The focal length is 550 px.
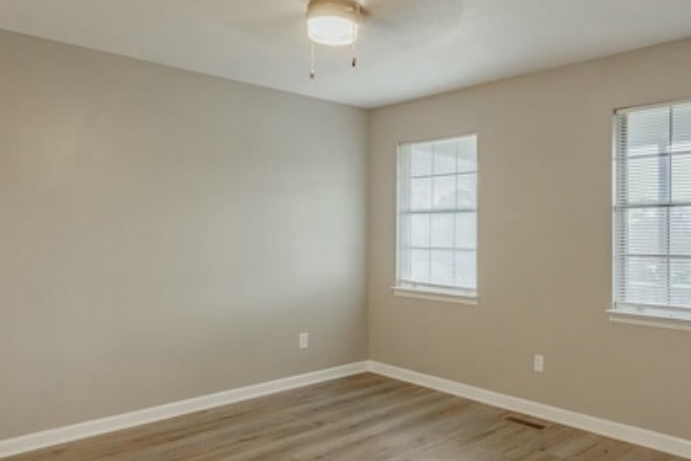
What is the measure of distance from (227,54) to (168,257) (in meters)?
1.50

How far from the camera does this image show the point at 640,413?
3.36 meters

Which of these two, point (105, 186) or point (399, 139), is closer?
point (105, 186)

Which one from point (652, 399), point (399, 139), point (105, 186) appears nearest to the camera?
point (652, 399)

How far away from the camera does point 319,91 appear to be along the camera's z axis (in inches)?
187

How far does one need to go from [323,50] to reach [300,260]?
190cm

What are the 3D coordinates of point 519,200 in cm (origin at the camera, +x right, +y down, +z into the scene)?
(132, -23, 408)

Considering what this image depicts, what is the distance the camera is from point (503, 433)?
143 inches

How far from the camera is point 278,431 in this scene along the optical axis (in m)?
3.78

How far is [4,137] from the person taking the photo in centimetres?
354

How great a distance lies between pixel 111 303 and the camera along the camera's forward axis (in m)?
3.93

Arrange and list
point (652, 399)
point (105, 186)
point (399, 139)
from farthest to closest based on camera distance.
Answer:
1. point (399, 139)
2. point (105, 186)
3. point (652, 399)

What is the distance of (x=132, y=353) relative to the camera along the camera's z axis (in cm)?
402

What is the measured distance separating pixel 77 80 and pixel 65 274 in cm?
125

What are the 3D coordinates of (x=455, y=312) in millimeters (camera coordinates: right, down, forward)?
(928, 684, 4571)

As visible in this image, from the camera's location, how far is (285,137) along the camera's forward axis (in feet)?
15.7

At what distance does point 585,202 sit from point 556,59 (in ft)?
3.28

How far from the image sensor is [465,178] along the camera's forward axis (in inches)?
181

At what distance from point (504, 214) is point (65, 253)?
3054 mm

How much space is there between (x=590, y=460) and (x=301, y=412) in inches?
79.8

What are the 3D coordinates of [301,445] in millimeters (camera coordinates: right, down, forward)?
(-257, 1342, 3515)

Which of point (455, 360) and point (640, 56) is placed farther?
point (455, 360)

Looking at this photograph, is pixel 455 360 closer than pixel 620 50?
No
